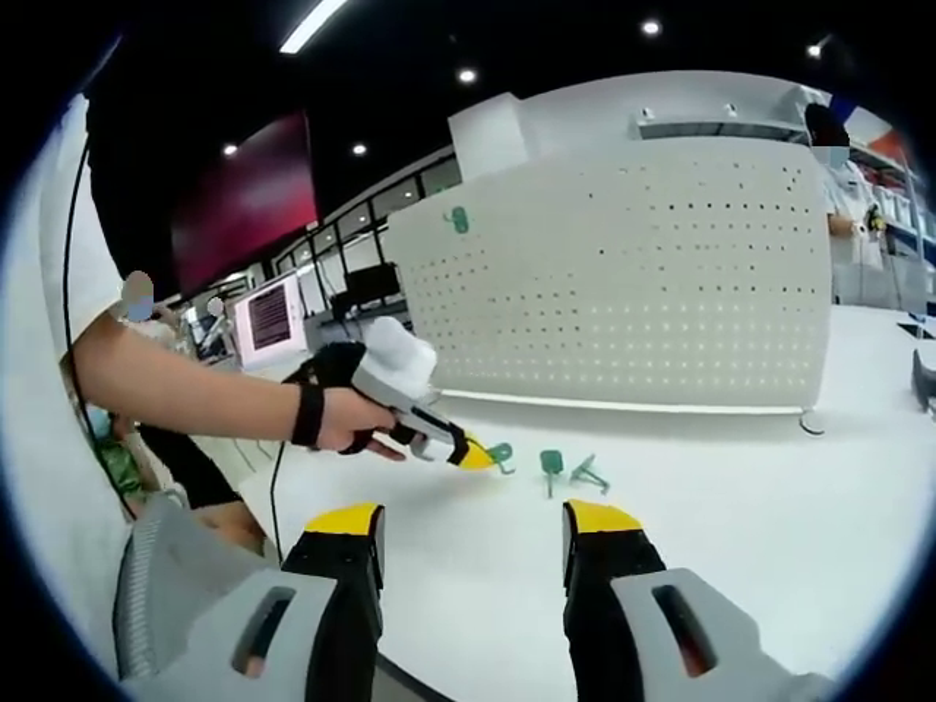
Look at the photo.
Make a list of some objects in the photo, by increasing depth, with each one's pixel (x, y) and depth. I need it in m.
- white pegboard: [688, 271], 0.305 m
- green plastic hook: [552, 461], 0.320 m
- green plastic hook: [584, 473], 0.322 m
- green plastic hook: [502, 452], 0.352 m
- green plastic hook: [458, 217], 0.450 m
- computer monitor: [268, 321], 0.752 m
- computer monitor: [364, 285], 2.827 m

